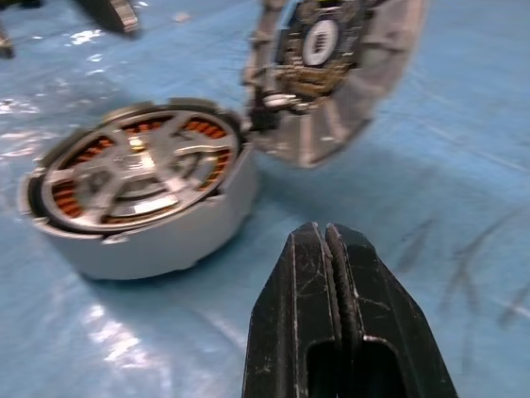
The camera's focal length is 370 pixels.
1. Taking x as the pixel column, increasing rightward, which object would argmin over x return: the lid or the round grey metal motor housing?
the round grey metal motor housing
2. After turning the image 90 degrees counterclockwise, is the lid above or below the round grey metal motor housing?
above
